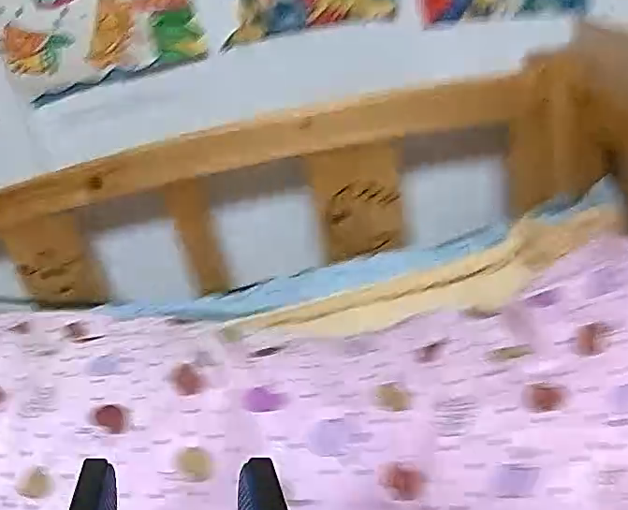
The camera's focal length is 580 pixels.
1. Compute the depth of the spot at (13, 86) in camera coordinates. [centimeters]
approx. 69.5 centimeters
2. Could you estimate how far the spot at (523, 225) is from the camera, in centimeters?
approx. 65.6 centimeters
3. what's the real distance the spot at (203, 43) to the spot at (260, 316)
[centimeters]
approx. 35.1 centimeters
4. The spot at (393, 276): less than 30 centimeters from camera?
no
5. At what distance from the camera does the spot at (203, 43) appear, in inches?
approx. 27.4 inches
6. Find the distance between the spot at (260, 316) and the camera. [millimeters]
approx. 674 millimeters
